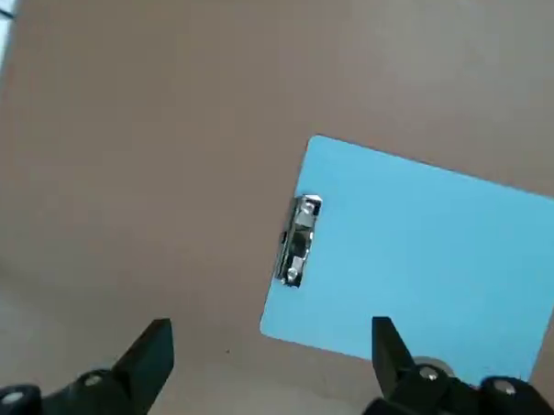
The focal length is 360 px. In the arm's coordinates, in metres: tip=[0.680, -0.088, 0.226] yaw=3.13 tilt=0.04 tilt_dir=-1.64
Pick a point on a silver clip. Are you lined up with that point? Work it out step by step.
Silver clip: pixel (296, 236)
Spot straight below the gripper: (286, 232)
Gap right in the image ≈ 0.010 m
Gap up in the image ≈ -0.004 m
Image right, in the arm's axes = (cos(yaw), sin(yaw)) = (cos(3.13), sin(3.13)) = (-1.000, 0.012)
Image up, in the arm's axes = (-sin(yaw), cos(yaw)) = (-0.012, -1.000)
Move = gap right · image right + gap up · image up = 0.010 · (-1.000, 0.012) + (-0.004) · (-0.012, -1.000) = (-0.010, 0.004) m
Target = tip + move = (0.680, -0.088) + (-0.010, 0.004) = (0.670, -0.084) m
Length of the move = √((-0.010)² + 0.004²) = 0.011 m
Lined up (within 0.02 m)? 0.011 < 0.02, so yes
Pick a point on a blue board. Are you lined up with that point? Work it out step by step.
Blue board: pixel (455, 255)
Spot straight below the gripper: (286, 232)
Gap right in the image ≈ 0.180 m
Gap up in the image ≈ -0.027 m
Image right, in the arm's axes = (cos(yaw), sin(yaw)) = (cos(3.13), sin(3.13)) = (-1.000, 0.012)
Image up, in the arm's axes = (-sin(yaw), cos(yaw)) = (-0.012, -1.000)
Move = gap right · image right + gap up · image up = 0.180 · (-1.000, 0.012) + (-0.027) · (-0.012, -1.000) = (-0.180, 0.029) m
Target = tip + move = (0.680, -0.088) + (-0.180, 0.029) = (0.500, -0.059) m
Length of the move = √((-0.180)² + 0.029²) = 0.182 m
Lined up (within 0.02 m)? 0.182 ≥ 0.02, so no
